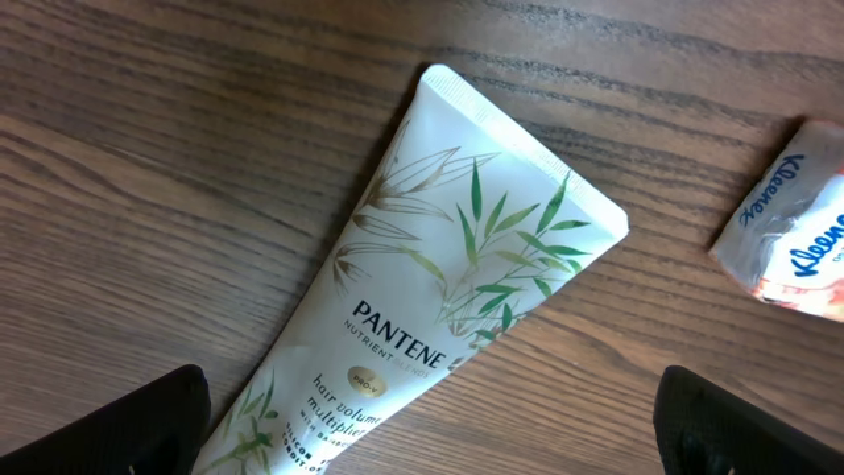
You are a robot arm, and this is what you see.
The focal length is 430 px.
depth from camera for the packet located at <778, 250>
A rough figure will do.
127 mm

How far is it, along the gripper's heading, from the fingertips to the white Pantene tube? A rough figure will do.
43 mm

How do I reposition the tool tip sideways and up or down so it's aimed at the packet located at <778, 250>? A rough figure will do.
108 mm to the right, then 13 mm up

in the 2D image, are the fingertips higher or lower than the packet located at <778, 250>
lower

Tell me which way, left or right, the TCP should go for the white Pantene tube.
right

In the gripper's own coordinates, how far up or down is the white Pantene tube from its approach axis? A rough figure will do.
21 mm up

